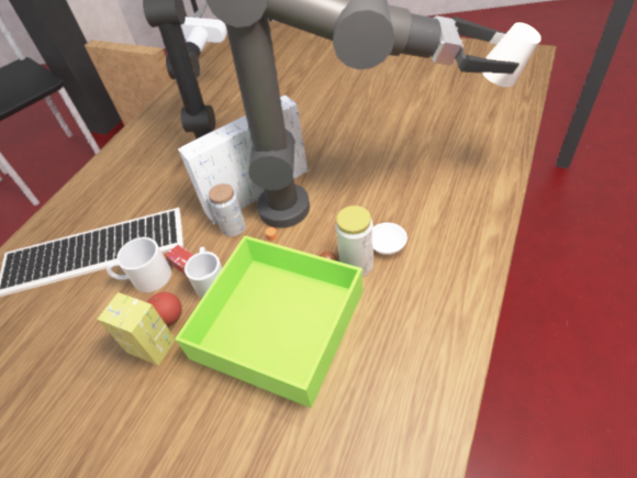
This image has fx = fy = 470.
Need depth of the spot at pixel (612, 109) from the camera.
around 2283 mm
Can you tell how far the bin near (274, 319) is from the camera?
around 956 mm
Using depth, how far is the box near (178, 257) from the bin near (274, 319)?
around 270 mm
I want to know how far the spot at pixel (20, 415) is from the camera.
around 880 mm
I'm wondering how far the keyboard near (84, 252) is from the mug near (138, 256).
around 161 mm
